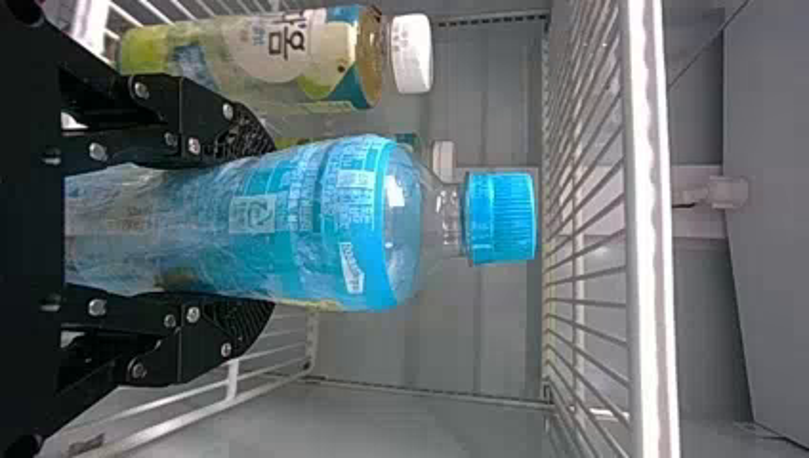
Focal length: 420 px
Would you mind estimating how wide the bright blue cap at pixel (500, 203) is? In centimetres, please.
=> ~2 centimetres
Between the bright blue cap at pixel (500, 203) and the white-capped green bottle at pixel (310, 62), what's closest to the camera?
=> the bright blue cap
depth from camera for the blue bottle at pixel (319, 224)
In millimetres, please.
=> ~125 millimetres
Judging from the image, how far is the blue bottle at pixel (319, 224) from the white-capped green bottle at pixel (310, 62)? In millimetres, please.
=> ~125 millimetres
